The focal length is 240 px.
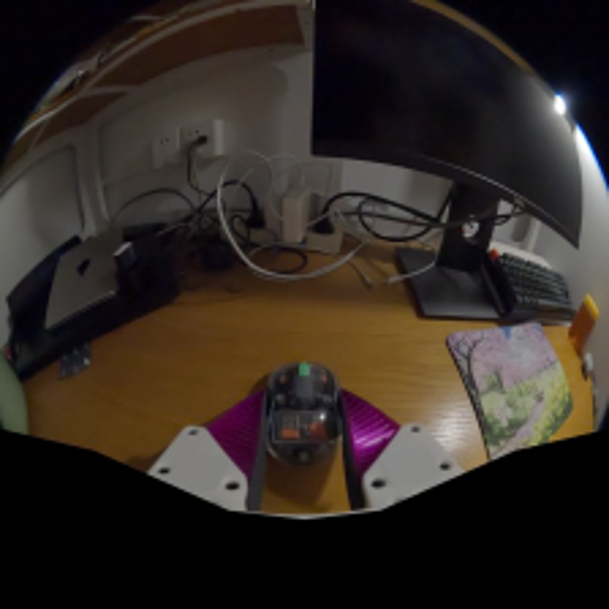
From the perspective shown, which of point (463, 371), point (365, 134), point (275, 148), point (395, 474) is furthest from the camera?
point (275, 148)

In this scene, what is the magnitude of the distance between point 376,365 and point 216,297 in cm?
22.4

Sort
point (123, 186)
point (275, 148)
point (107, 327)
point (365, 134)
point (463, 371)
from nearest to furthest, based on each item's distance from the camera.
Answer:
point (365, 134) → point (463, 371) → point (107, 327) → point (275, 148) → point (123, 186)

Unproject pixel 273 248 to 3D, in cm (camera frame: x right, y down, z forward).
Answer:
(-5.8, -10.0, 42.5)

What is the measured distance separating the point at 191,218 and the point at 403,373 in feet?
1.622

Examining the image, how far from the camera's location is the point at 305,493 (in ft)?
0.450

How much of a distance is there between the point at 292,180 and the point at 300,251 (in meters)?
0.158

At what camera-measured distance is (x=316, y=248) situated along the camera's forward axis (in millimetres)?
414

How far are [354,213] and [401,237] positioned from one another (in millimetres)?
113

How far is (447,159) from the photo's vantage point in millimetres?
183

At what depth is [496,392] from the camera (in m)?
0.191

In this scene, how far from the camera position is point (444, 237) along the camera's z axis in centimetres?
34.6

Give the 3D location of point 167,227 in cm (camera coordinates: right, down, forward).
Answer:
(-31.9, -17.7, 46.3)

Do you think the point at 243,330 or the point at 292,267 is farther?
the point at 292,267

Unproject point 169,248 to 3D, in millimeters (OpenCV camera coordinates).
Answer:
(-278, -113, 424)

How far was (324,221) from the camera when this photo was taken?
0.406 meters

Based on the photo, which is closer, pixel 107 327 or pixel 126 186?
pixel 107 327

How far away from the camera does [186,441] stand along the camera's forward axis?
8.4 centimetres

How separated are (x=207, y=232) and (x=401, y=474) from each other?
49.4 cm

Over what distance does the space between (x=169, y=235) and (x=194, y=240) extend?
0.266ft

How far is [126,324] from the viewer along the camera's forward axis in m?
0.261

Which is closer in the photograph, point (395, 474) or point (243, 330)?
point (395, 474)

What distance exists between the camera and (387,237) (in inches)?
15.42
